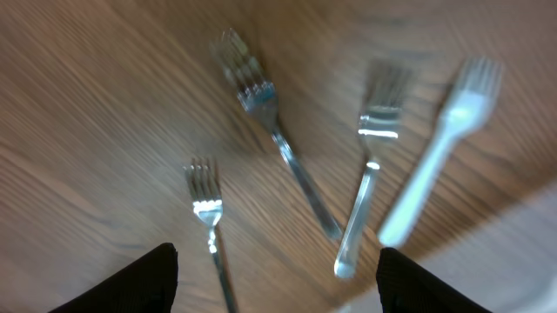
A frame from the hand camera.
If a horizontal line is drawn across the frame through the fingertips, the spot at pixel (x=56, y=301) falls below it.
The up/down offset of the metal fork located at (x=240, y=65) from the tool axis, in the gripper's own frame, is 4.2 cm up.
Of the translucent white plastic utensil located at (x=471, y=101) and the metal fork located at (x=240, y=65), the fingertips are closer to the metal fork.
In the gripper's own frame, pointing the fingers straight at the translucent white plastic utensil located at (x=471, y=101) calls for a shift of 13.2 cm to the right and 2.2 cm up.
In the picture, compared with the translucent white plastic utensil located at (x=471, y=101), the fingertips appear lower.
